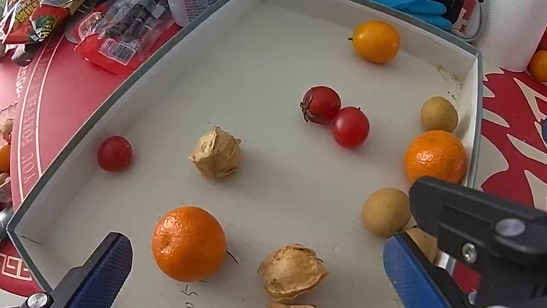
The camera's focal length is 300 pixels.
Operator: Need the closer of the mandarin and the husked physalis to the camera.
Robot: the mandarin
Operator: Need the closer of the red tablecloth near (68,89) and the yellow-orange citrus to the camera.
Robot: the yellow-orange citrus
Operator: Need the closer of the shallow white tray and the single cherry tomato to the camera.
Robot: the single cherry tomato
